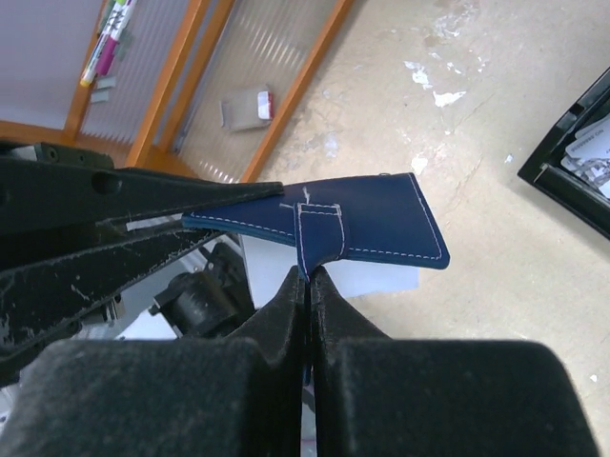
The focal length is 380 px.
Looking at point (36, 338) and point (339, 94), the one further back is point (339, 94).
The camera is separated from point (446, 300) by 39.2 centimeters.
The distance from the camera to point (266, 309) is 10.0 centimeters.
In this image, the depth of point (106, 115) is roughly 44.0 centimeters.
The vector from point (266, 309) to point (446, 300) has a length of 33.4 centimeters.
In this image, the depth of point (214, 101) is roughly 53.0 centimeters.
